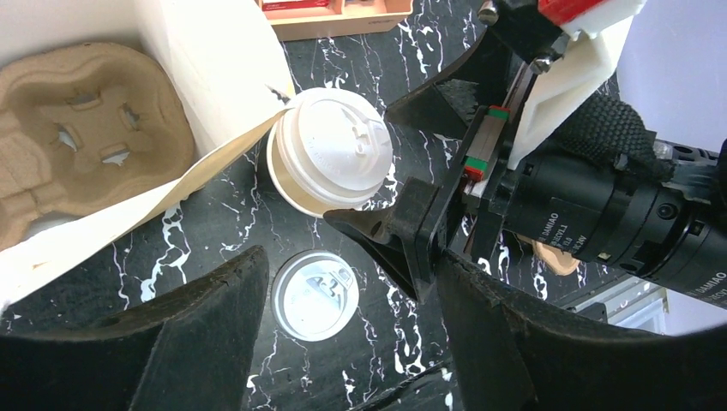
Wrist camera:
Input: Looking at this frame, should the TCP go left to align with the white lid at pixel [334, 140]? (yes/no)
Output: Yes.
Input: How far in front of the end effector tip, along its axis, is the white lid at pixel [334, 140]?
Output: 0.119 metres.
